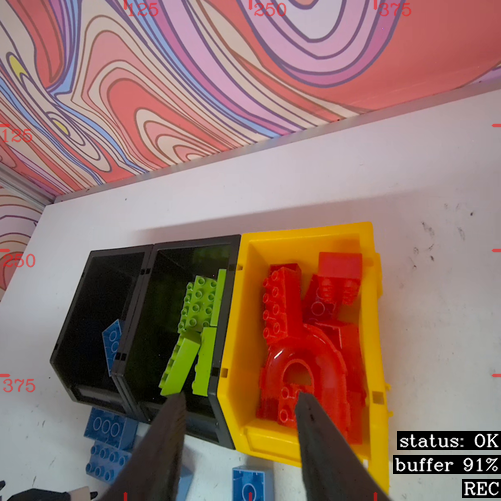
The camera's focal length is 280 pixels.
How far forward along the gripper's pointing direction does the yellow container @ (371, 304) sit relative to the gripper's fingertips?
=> 10.3 cm
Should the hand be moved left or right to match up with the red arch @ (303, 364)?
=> Right
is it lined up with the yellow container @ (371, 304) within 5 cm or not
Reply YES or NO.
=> NO
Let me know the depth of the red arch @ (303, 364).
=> 23.9 cm
